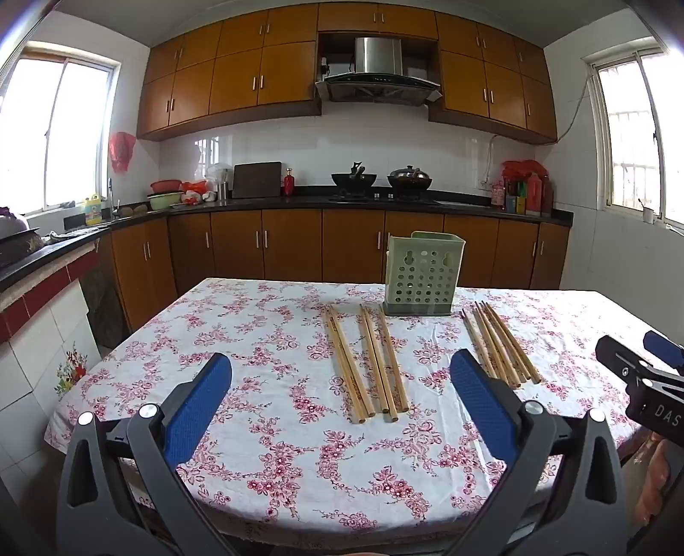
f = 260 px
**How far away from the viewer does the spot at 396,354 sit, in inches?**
approx. 13.5 inches

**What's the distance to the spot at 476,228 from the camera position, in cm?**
approx. 149.3 centimeters

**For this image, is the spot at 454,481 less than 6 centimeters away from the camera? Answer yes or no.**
no

